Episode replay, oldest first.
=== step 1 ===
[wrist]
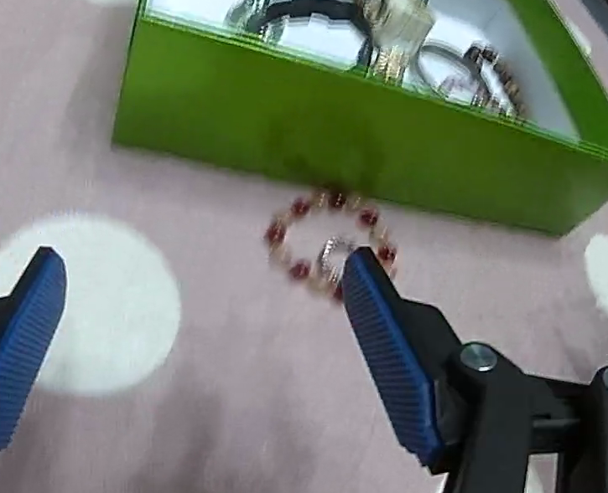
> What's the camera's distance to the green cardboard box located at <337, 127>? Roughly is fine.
201 mm
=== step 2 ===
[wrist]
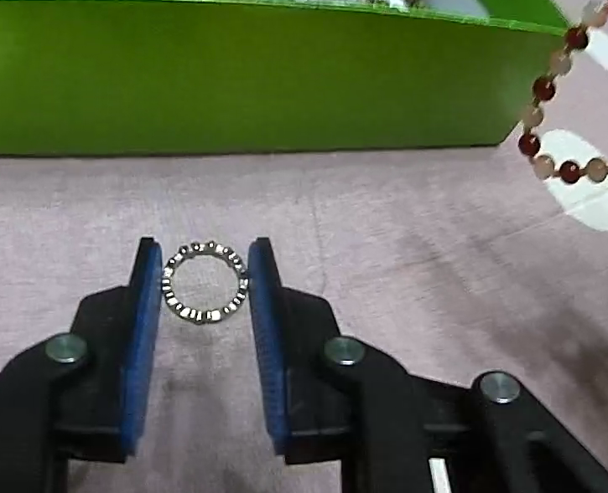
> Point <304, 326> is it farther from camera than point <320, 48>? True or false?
false
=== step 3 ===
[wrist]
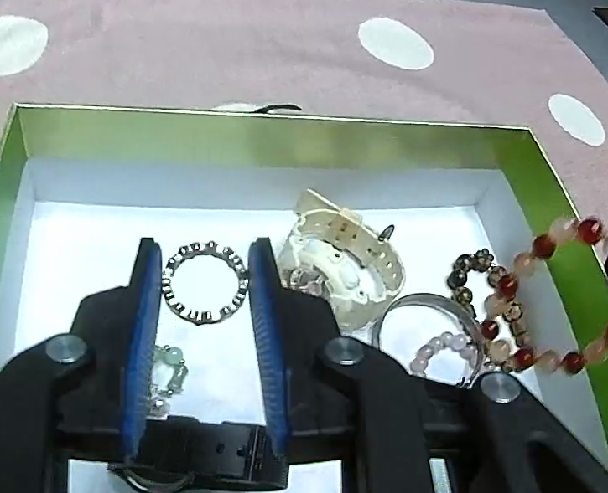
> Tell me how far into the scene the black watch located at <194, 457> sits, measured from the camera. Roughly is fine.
159 mm
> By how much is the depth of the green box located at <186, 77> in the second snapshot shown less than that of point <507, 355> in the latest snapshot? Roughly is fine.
121 mm
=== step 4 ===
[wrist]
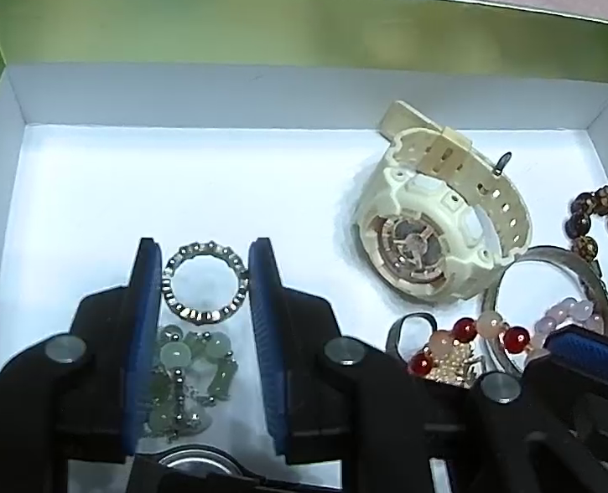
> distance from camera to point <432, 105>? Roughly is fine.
198 mm
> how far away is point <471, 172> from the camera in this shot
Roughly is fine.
192 mm
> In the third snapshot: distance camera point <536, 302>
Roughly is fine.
275 mm
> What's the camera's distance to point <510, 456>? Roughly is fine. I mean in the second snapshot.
68 mm
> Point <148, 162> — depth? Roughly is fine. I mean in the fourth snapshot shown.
181 mm
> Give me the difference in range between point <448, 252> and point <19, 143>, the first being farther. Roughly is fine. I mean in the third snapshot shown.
109 mm
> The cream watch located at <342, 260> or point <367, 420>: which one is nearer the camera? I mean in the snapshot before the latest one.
point <367, 420>
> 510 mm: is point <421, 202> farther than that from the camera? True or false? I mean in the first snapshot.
false
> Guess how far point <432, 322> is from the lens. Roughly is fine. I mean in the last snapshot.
181 mm
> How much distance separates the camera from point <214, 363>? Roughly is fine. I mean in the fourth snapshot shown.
159 mm
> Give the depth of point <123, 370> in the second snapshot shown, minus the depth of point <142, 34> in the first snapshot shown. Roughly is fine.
-72 mm
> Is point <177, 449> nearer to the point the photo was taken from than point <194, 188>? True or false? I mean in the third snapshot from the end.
true
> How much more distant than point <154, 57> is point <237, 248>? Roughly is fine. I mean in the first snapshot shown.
47 mm
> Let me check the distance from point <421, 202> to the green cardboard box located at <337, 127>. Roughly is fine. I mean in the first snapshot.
75 mm
